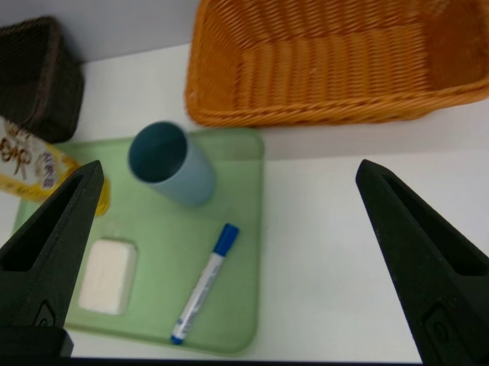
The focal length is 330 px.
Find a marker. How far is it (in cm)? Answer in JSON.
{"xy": [230, 230], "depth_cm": 38.0}
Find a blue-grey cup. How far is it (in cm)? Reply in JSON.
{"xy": [169, 164], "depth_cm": 40.7}
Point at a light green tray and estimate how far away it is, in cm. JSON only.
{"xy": [173, 232], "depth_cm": 42.0}
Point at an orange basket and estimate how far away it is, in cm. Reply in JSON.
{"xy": [300, 61], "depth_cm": 43.5}
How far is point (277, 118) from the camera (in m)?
0.34
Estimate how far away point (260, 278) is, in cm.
36.6
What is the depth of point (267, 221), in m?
0.39
